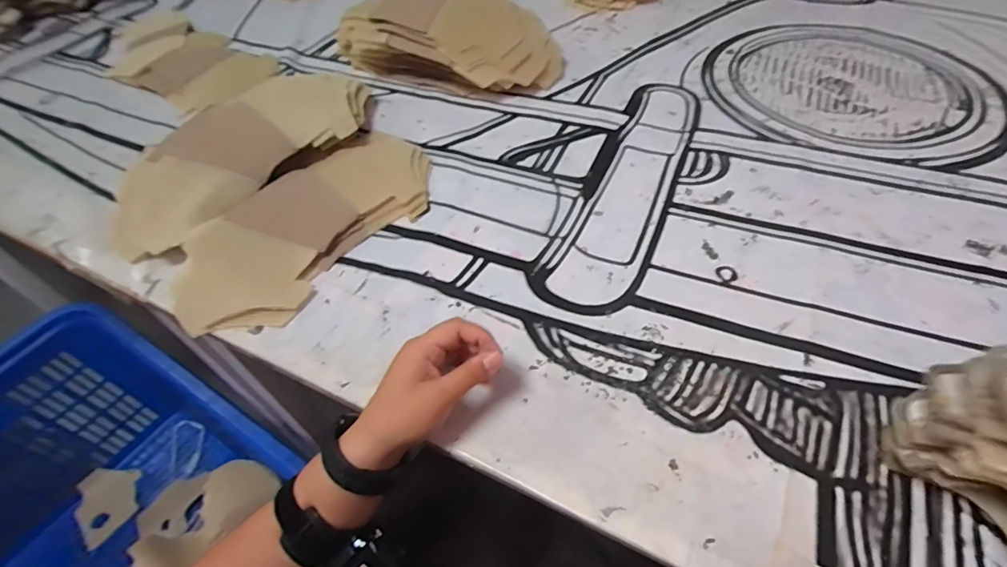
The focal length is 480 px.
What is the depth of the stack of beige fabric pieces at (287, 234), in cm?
55.1
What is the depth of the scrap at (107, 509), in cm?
113.4
